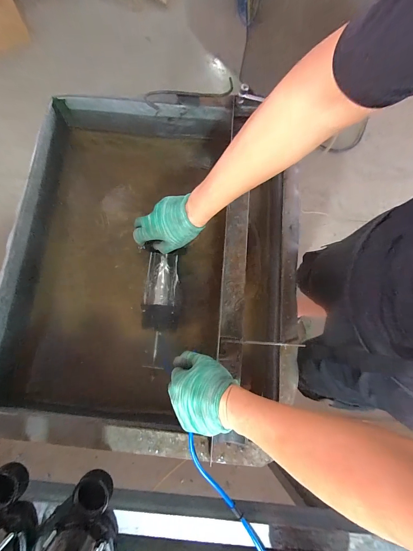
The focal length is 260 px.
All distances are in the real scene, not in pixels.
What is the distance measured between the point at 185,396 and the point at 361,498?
9.13 inches

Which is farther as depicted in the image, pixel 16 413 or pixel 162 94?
pixel 162 94

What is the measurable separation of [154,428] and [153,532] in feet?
0.512

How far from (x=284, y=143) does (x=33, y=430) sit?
59.9 cm

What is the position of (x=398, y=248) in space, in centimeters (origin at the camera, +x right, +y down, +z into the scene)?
(23.3, -3.1, 33.8)

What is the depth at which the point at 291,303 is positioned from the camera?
1.661ft

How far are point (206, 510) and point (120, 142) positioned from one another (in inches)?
34.75

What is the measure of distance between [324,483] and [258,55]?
186.2 centimetres

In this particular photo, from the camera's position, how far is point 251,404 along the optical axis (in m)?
0.320

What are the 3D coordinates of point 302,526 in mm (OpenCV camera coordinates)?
(158, 418, 406)

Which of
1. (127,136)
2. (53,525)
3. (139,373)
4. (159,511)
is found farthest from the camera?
(127,136)

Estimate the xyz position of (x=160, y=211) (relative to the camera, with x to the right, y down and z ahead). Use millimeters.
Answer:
(-94, -122, 501)

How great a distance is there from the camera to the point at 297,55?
1.500 meters

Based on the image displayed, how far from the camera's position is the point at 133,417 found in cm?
52.3

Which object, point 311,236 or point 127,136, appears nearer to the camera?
point 127,136

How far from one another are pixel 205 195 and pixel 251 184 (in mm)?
77

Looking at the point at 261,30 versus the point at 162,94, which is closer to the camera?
the point at 162,94

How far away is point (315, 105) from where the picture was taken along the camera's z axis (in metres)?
0.330

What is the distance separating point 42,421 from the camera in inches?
16.11

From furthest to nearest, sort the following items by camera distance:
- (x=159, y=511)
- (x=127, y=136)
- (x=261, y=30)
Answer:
(x=261, y=30) > (x=127, y=136) > (x=159, y=511)

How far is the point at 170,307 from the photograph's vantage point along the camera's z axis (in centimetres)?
60.8

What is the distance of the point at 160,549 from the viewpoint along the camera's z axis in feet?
1.226

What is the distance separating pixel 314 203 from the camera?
156.4cm
